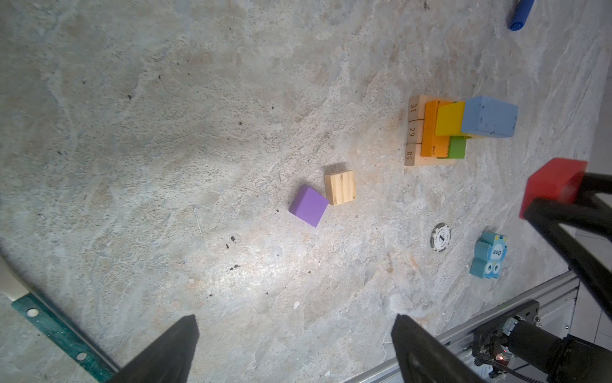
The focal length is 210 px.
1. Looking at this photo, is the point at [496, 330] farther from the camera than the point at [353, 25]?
yes
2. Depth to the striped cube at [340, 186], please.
roughly 22.3 cm
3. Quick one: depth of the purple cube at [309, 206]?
roughly 21.2 cm
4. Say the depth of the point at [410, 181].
roughly 27.8 cm
